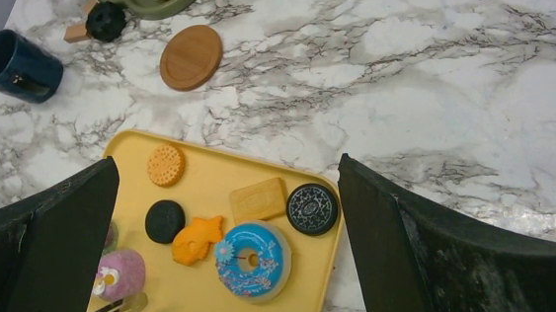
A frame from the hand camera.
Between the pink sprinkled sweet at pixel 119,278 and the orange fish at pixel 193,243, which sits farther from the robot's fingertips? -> the pink sprinkled sweet
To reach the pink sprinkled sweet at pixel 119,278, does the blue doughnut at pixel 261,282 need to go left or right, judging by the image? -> left
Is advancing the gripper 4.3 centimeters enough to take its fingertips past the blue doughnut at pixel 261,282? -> yes
